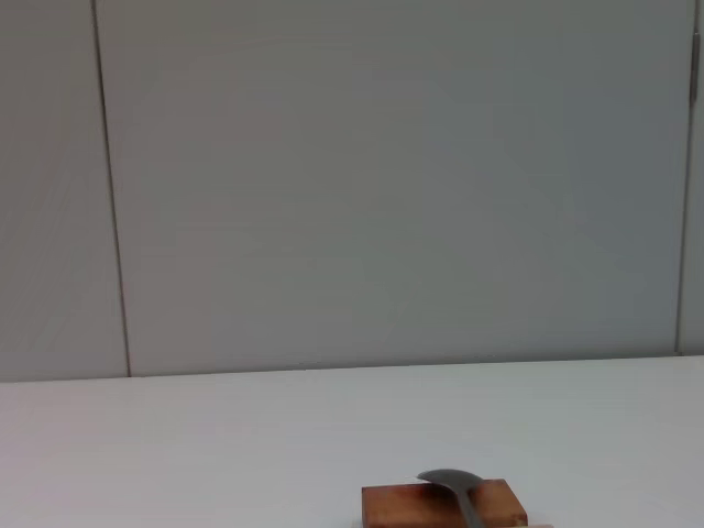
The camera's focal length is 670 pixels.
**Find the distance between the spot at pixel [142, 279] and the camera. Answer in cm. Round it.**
Approximately 47cm.

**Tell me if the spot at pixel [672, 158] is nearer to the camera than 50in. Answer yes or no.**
yes

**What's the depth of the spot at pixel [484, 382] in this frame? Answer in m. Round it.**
The depth is 0.45m.

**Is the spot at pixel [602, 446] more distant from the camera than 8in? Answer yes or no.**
yes

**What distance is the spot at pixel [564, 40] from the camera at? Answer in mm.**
Maybe 449mm.

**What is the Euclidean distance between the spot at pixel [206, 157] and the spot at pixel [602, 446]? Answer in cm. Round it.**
Looks like 30cm.

